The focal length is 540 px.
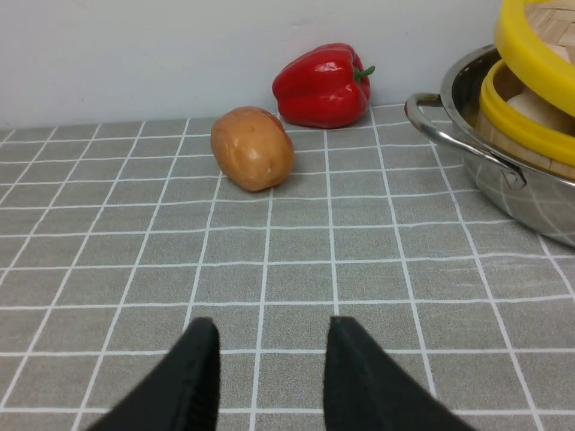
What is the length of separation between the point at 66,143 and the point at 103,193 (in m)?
0.112

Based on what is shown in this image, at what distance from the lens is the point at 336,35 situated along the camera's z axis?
1.727 ft

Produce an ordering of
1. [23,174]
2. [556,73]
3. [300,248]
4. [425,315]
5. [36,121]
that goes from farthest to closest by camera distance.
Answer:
[36,121]
[23,174]
[300,248]
[425,315]
[556,73]

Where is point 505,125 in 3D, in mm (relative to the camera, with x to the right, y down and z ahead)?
(136, -56, 348)

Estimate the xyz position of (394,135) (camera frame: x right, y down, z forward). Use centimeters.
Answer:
(9.9, -7.4, 50.9)

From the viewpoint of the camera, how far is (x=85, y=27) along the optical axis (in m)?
0.513

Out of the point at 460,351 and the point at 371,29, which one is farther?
the point at 371,29

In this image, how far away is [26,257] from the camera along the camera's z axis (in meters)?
0.393

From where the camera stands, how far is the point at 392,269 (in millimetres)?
364

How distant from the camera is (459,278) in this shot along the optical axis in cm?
35.4

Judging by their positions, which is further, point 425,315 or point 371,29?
point 371,29

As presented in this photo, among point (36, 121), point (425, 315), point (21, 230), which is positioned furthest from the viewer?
point (36, 121)

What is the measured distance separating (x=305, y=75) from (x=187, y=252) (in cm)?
21.2

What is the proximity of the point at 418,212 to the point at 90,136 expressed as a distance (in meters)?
0.336

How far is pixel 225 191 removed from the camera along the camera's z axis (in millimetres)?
450

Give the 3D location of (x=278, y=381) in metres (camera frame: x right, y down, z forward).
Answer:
(-0.005, 0.092, 0.297)

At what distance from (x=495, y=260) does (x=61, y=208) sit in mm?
336

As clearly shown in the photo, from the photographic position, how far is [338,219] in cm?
41.0

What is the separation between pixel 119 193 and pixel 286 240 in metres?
0.161

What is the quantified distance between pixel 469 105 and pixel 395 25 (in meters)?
0.141

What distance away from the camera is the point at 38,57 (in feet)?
1.737

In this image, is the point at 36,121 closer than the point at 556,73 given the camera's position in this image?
No

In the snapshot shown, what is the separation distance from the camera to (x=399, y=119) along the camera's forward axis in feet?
1.754
